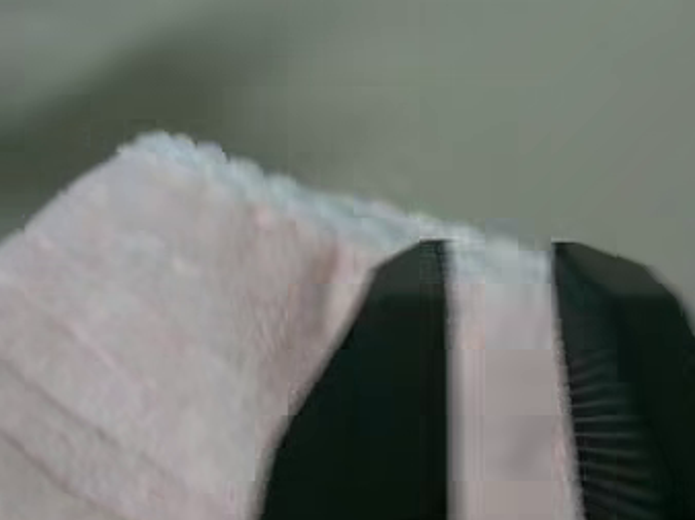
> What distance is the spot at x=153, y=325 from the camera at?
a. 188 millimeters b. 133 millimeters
a. 188 millimeters
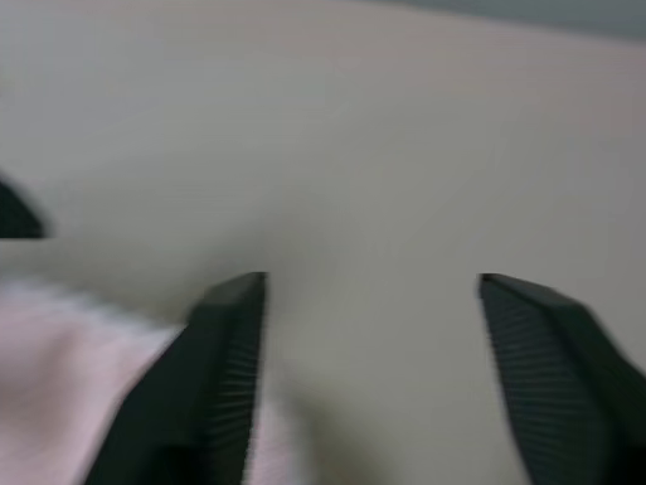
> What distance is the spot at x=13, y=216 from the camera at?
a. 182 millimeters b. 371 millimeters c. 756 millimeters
a. 182 millimeters
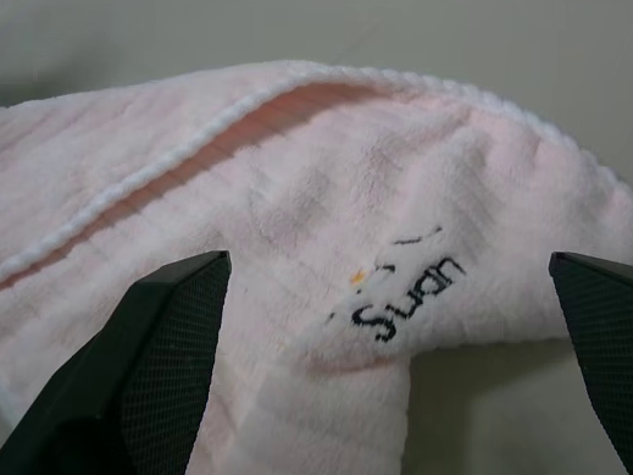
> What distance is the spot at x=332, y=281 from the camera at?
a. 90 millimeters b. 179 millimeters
b. 179 millimeters
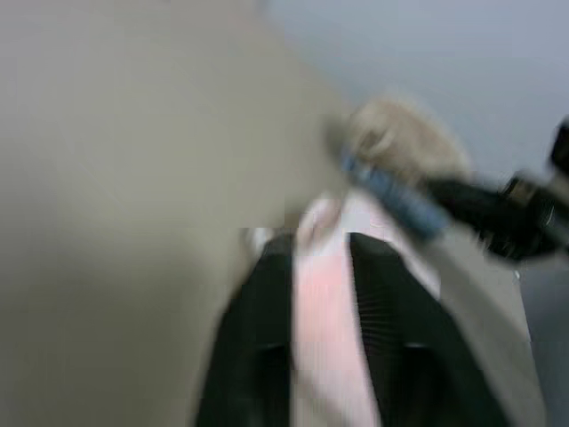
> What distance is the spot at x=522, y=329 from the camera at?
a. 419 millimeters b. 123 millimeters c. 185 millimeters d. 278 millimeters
a. 419 millimeters
